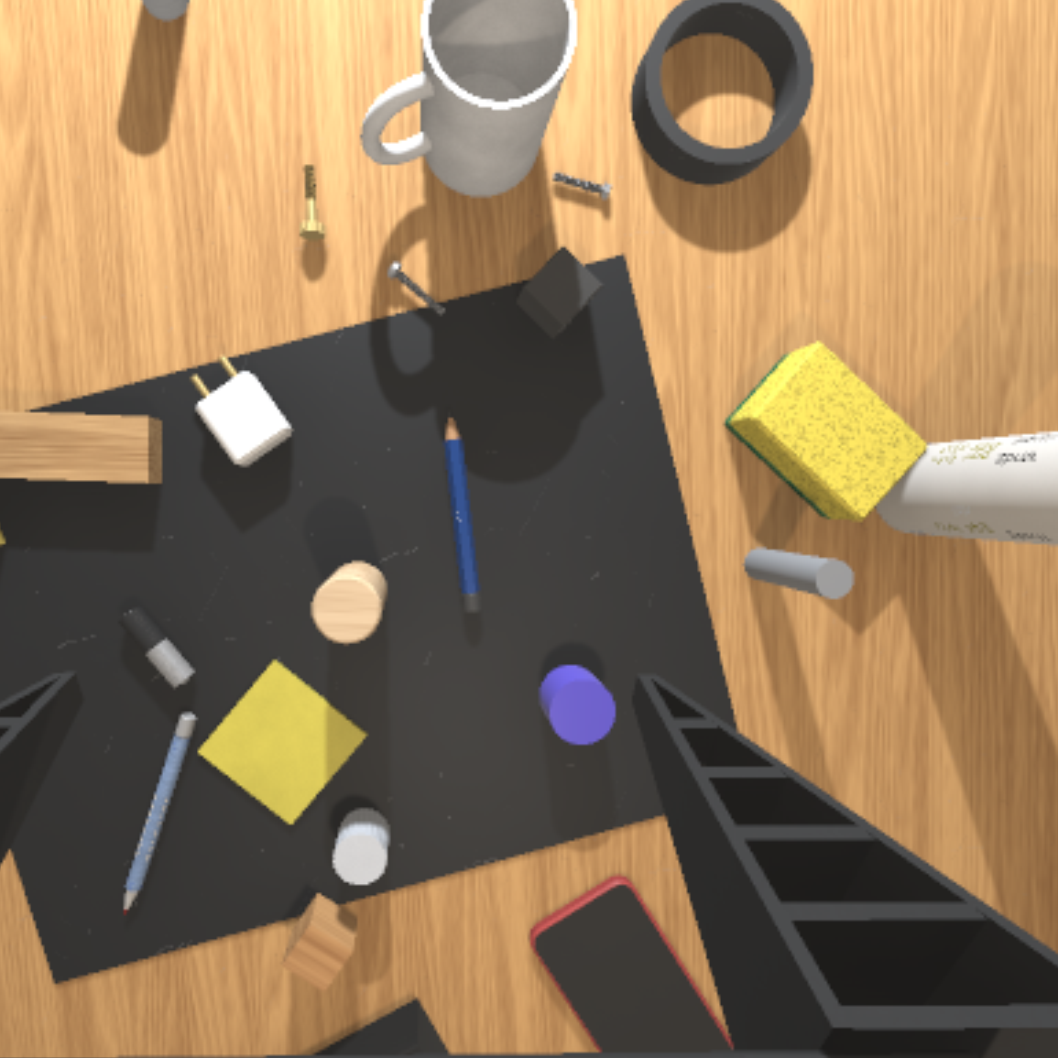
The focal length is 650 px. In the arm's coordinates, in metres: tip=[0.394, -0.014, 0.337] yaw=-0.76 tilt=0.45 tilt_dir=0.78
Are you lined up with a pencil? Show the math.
Pencil: pixel (463, 518)
Spot straight below the gripper: (402, 543)
Offset right in the image ≈ 0.035 m
Offset up in the image ≈ 0.015 m
Image right, in the arm's axes = (cos(yaw), sin(yaw)) = (cos(-0.76), sin(-0.76)) = (0.725, -0.689)
Image up, in the arm's axes = (-sin(yaw), cos(yaw)) = (0.689, 0.725)
Move = offset right × image right + offset up × image up = 0.035 × (0.725, -0.689) + 0.015 × (0.689, 0.725) = (0.036, -0.013) m
Target = tip + move = (0.394, -0.014) + (0.036, -0.013) = (0.430, -0.027) m
Distance to move = √(0.036² + (-0.013)²) = 0.038 m
Lined up (within 0.02 m)? 0.038 ≥ 0.02, so no
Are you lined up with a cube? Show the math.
Cube: pixel (559, 292)
Spot straight below the gripper: (402, 543)
Offset right in the image ≈ 0.085 m
Offset up in the image ≈ 0.137 m
Image right, in the arm's axes = (cos(yaw), sin(yaw)) = (cos(-0.76), sin(-0.76)) = (0.725, -0.689)
Image up, in the arm's axes = (-sin(yaw), cos(yaw)) = (0.689, 0.725)
Move = offset right × image right + offset up × image up = 0.085 × (0.725, -0.689) + 0.137 × (0.689, 0.725) = (0.156, 0.041) m
Target = tip + move = (0.394, -0.014) + (0.156, 0.041) = (0.550, 0.027) m
Distance to move = √(0.156² + 0.041²) = 0.161 m
Lined up (within 0.02 m)? 0.161 ≥ 0.02, so no
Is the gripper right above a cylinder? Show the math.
Cylinder: pixel (350, 603)
Spot straight below the gripper: (402, 543)
Offset right in the image ≈ -0.025 m
Offset up in the image ≈ -0.025 m
Image right, in the arm's axes = (cos(yaw), sin(yaw)) = (cos(-0.76), sin(-0.76)) = (0.725, -0.689)
Image up, in the arm's axes = (-sin(yaw), cos(yaw)) = (0.689, 0.725)
Move = offset right × image right + offset up × image up = -0.025 × (0.725, -0.689) + (-0.025) × (0.689, 0.725) = (-0.035, -0.001) m
Target = tip + move = (0.394, -0.014) + (-0.035, -0.001) = (0.359, -0.015) m
Distance to move = √((-0.035)² + (-0.001)²) = 0.035 m
Lined up (within 0.02 m)? 0.035 ≥ 0.02, so no
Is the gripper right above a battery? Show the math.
Battery: pixel (158, 647)
Spot straight below the gripper: (402, 543)
Offset right in the image ≈ -0.139 m
Offset up in the image ≈ -0.059 m
Image right, in the arm's axes = (cos(yaw), sin(yaw)) = (cos(-0.76), sin(-0.76)) = (0.725, -0.689)
Image up, in the arm's axes = (-sin(yaw), cos(yaw)) = (0.689, 0.725)
Move = offset right × image right + offset up × image up = -0.139 × (0.725, -0.689) + (-0.059) × (0.689, 0.725) = (-0.141, 0.053) m
Target = tip + move = (0.394, -0.014) + (-0.141, 0.053) = (0.253, 0.039) m
Distance to move = √((-0.141)² + 0.053²) = 0.151 m
Lined up (within 0.02 m)? 0.151 ≥ 0.02, so no
